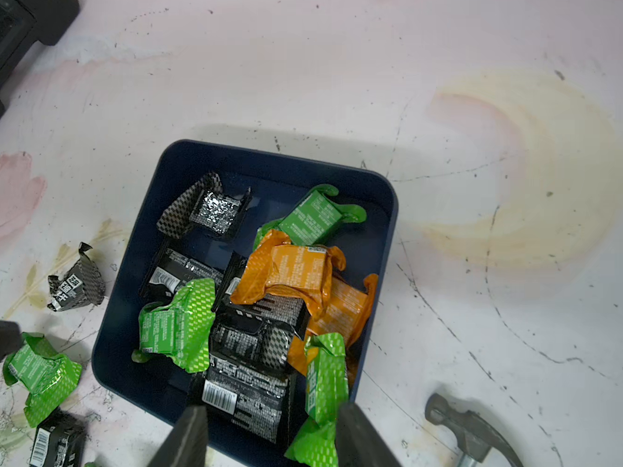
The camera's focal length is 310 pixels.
Supposing the image were spun a quarter turn twice, would the black packet near column 56, row 456 lie to the right or left of the hammer near column 478, row 436?
A) left
B) right
Answer: B
If things can only be pushed leftward in the camera's view, which of the black packet near column 56, row 456 or the hammer near column 478, row 436 should be pushed to widen the gap between them?
A) the hammer
B) the black packet
Answer: B
Which side of the green packet near column 37, row 367 do I nudge, right or left, so it ends up closer to the middle of the image?
A) right
B) left
Answer: B
To approach the green packet near column 37, row 367 from its side facing toward the gripper, should you come in from the right or left, in the camera's view?
A) right
B) left
Answer: A
